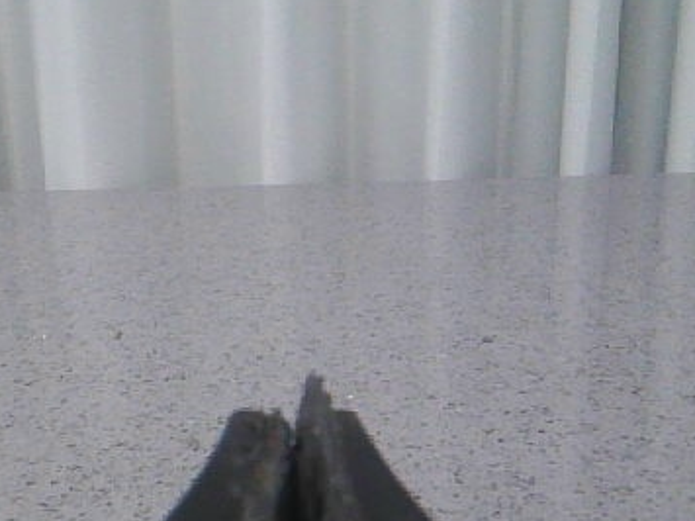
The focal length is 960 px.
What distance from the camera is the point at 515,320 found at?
47.1 cm

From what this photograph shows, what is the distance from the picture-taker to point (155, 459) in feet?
1.130

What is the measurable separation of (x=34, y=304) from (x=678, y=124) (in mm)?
531

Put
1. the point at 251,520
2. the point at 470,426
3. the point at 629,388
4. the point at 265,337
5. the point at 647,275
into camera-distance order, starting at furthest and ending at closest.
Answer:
the point at 647,275 > the point at 265,337 > the point at 629,388 > the point at 470,426 > the point at 251,520

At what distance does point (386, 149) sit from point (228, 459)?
68.0cm

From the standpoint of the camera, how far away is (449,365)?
16.58 inches

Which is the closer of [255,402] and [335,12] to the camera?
[255,402]

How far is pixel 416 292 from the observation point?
512 mm

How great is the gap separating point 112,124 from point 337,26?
0.192 metres

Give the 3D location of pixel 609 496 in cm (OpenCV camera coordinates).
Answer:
(8.6, 7.7, 32.2)

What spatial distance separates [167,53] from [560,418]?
1.603ft

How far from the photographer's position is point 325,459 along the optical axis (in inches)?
4.11

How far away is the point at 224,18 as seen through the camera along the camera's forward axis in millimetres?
733

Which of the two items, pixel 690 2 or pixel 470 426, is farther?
pixel 690 2

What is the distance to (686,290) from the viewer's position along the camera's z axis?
512 millimetres

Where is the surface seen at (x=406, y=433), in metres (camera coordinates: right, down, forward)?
(0.022, 0.065, 0.362)

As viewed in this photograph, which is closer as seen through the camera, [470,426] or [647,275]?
[470,426]

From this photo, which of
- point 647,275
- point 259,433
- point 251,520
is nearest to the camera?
point 251,520

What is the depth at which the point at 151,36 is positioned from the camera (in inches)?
29.15

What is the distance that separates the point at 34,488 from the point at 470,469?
0.151 m

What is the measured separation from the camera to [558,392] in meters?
0.395

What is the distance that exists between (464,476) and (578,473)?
0.128ft

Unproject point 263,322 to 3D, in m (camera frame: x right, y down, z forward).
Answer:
(-0.042, 0.031, 0.473)
